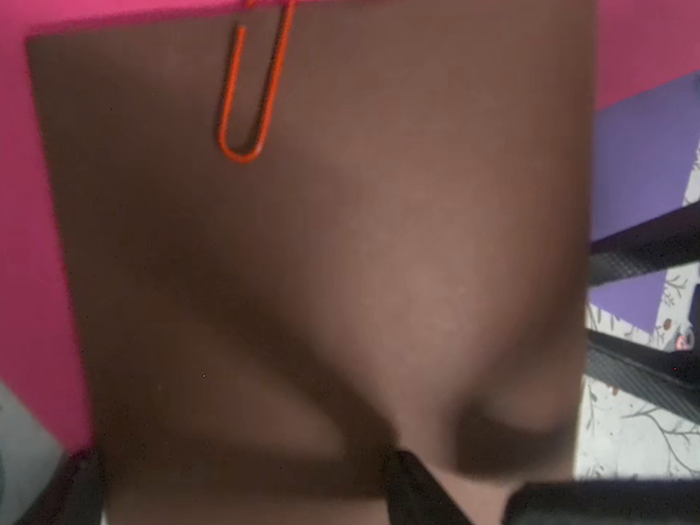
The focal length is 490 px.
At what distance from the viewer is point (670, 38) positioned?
0.785 ft

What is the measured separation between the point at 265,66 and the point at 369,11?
0.021m

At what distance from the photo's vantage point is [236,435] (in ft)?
0.328

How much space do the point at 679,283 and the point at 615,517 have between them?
224mm

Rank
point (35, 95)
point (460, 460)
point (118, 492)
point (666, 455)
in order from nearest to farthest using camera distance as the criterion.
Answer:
point (35, 95), point (118, 492), point (460, 460), point (666, 455)

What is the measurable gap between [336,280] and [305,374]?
1.9cm

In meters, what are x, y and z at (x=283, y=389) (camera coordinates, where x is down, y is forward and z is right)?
(0.023, 0.101, -0.014)

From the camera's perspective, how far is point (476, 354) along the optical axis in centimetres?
11.4

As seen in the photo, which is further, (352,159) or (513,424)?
(513,424)

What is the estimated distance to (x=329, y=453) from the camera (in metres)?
0.108

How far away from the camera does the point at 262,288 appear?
0.309 ft

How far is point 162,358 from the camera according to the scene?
0.299ft

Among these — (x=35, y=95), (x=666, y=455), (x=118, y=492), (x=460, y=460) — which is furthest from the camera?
(x=666, y=455)

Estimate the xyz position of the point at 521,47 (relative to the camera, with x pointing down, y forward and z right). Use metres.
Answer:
(-0.039, 0.099, 0.032)

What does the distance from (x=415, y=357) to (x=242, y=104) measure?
6.0 centimetres

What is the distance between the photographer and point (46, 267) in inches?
3.21

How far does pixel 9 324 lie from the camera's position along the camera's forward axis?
0.260ft

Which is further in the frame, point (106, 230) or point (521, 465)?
point (521, 465)

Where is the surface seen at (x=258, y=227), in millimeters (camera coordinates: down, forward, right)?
(-6, 91, -18)

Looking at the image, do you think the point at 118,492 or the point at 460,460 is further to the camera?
the point at 460,460

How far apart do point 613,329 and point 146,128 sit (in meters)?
0.220

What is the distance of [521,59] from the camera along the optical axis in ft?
0.328
